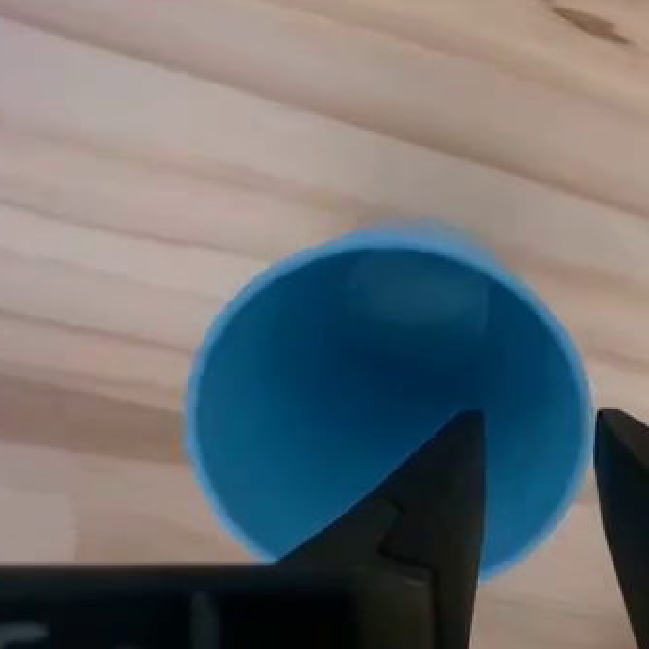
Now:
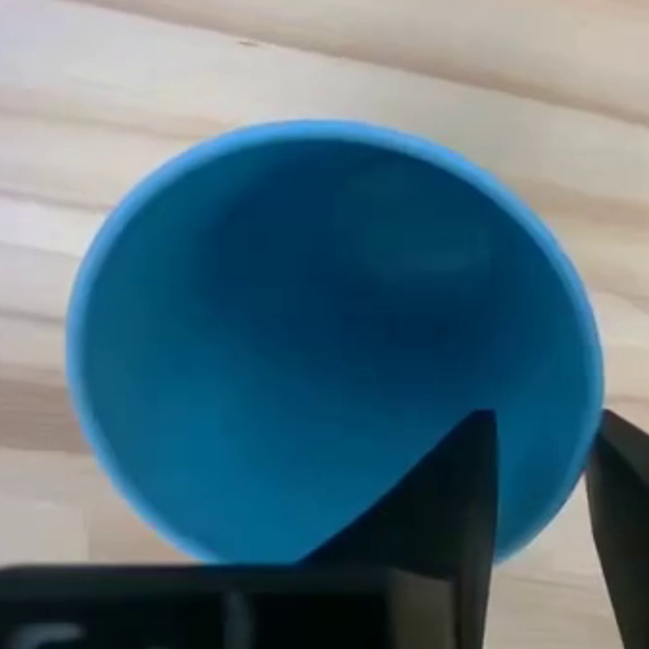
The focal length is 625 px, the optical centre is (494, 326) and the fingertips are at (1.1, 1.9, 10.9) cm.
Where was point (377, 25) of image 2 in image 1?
[392, 104]
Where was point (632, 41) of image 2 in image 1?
[605, 137]
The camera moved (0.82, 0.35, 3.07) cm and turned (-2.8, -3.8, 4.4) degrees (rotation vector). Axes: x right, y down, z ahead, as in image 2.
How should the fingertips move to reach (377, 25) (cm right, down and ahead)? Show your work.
In image 1: (392, 104)
Lens distortion: small
Corrected for the turn = (392, 104) rotated by (2.8, 3.8, -4.4) degrees = (415, 78)
Parallax in y = 78 - 25 = 53 px
Pixels from centre = 78 - 326 = -248 px
Depth = (focal length * move down - pixels from centre * move ahead) / parallax = (625 * 0.35 - (-248) * 3.07) / 53 = (218.75 - (-761.36)) / 53 = 980.11 / 53 = 18.5 cm
Right of the camera = (x - centre x) * depth / focal length = (377 - 494) * 18.5 / 625 = -3.5 cm
Down from the camera = (y - centre y) * depth / focal length = (25 - 326) * 18.5 / 625 = -8.9 cm
Offset = (right, down, depth) - fingertips = (-3.5, -8.9, 18.5) - (1.1, 1.9, 10.9) = (-4.6, -10.8, 7.6) cm
Between the fingers? no
